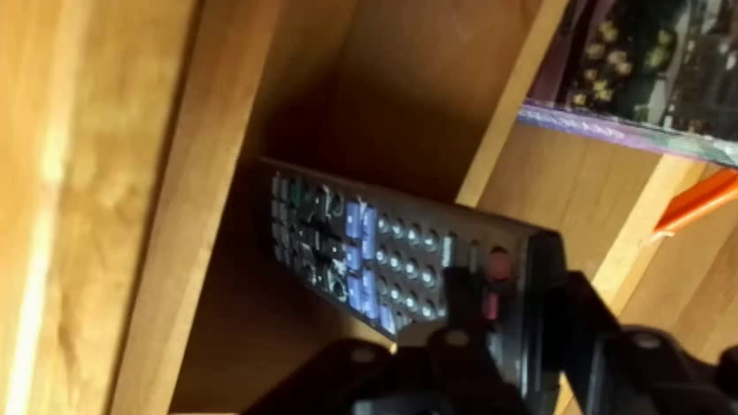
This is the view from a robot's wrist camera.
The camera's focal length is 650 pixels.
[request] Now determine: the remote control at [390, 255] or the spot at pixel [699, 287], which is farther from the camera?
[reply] The spot at pixel [699, 287].
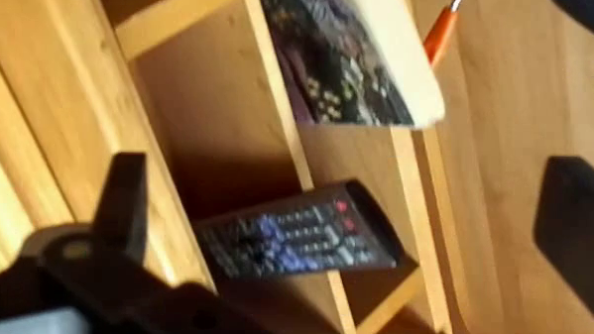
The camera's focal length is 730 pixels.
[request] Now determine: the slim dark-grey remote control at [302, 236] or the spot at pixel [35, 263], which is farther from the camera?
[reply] The slim dark-grey remote control at [302, 236].
